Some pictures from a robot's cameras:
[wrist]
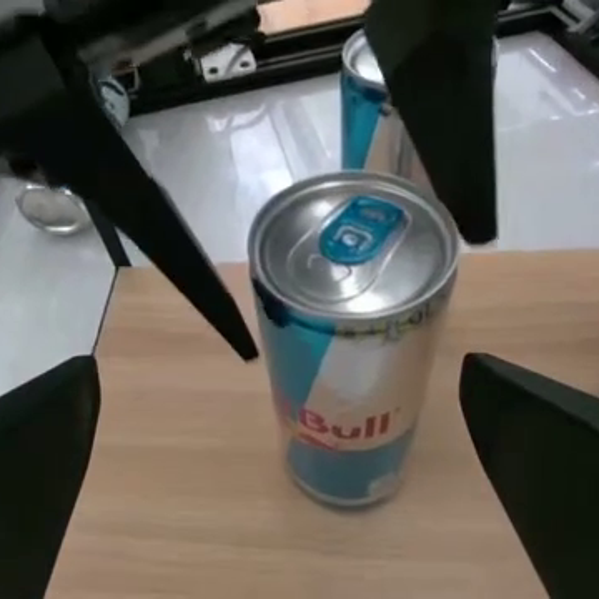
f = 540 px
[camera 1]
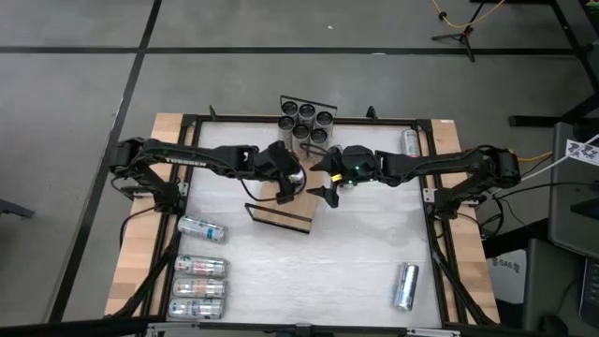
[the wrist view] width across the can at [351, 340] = 4.6 centimeters
